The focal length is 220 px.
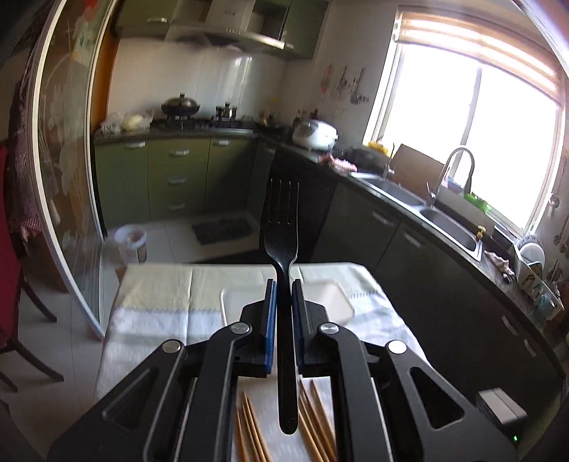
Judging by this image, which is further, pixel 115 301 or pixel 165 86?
pixel 165 86

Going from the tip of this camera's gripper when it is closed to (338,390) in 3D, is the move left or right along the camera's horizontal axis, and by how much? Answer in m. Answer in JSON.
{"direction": "right", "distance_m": 0.019}

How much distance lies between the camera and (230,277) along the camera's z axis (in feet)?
1.466

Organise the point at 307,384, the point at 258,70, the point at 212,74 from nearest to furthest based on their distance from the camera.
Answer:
1. the point at 307,384
2. the point at 212,74
3. the point at 258,70

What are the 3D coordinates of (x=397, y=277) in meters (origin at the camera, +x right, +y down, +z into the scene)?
(0.534, 0.207, 0.911)

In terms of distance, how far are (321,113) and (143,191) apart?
1.643 meters

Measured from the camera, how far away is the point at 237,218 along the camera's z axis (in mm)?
1997

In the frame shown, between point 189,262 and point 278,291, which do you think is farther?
point 189,262

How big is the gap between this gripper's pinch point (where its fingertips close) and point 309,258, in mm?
1302

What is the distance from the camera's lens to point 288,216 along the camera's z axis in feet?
0.452

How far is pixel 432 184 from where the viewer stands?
42.95 inches

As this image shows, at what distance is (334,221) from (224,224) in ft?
3.451

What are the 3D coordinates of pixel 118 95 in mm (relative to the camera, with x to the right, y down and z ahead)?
(-1403, -1179, 1182)

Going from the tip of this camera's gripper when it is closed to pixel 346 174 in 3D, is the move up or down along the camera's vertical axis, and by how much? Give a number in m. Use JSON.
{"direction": "up", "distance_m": 0.351}

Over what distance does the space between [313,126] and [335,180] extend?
58.4cm

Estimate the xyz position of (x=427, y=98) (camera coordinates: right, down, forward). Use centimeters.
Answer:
(105.6, -97.8, 110.9)

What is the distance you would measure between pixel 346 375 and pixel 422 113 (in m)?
1.762

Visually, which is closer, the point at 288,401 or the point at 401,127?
the point at 288,401

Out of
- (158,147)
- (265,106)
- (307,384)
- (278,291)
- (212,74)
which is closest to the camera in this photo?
(278,291)

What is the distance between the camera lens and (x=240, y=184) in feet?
6.072

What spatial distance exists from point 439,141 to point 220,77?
1.938 meters

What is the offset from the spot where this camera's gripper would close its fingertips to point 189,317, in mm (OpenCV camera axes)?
(-164, 114, 208)

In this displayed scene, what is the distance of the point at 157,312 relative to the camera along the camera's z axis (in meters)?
0.326

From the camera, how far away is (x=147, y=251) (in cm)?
139.1

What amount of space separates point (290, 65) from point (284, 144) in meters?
1.191

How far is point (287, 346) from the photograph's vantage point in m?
0.087

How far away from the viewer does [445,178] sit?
1087 millimetres
